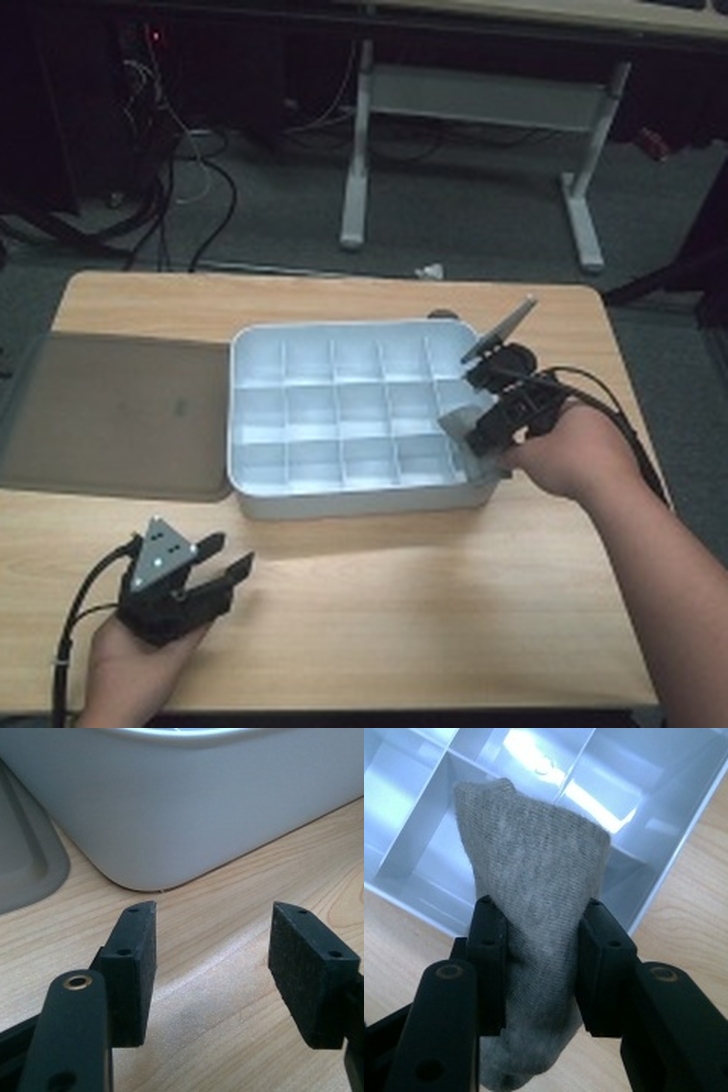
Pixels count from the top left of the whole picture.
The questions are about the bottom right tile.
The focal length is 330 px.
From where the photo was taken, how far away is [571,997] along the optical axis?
0.093 metres

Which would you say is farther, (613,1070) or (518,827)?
(613,1070)

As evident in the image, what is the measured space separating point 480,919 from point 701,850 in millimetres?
205

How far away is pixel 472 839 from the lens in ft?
0.285

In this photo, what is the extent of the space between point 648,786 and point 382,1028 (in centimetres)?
22.8

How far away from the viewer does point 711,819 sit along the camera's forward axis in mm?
242

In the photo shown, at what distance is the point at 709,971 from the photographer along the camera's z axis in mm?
245

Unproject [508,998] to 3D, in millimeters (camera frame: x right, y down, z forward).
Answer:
(-10, 25, 91)

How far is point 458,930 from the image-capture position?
0.151m

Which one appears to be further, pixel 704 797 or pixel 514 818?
pixel 704 797

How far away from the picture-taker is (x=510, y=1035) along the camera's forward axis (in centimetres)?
9.0

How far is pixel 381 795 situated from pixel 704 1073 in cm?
23.3

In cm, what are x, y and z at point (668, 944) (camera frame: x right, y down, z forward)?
(8.4, 2.4, 24.1)

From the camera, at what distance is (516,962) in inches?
3.53

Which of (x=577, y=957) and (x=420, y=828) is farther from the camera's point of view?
(x=420, y=828)

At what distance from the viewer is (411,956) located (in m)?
0.220

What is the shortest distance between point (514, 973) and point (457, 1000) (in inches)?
1.24
